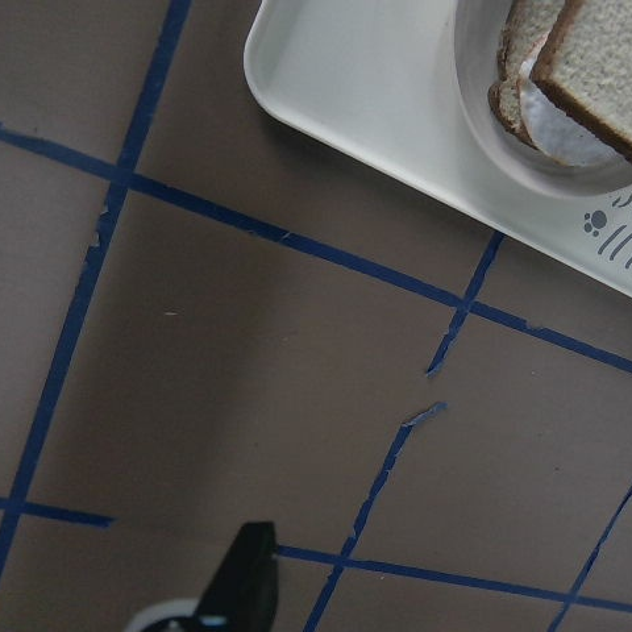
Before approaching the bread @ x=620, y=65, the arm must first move 5 inches to the right and 7 inches up.
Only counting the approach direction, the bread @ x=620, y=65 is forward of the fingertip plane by 10 inches.
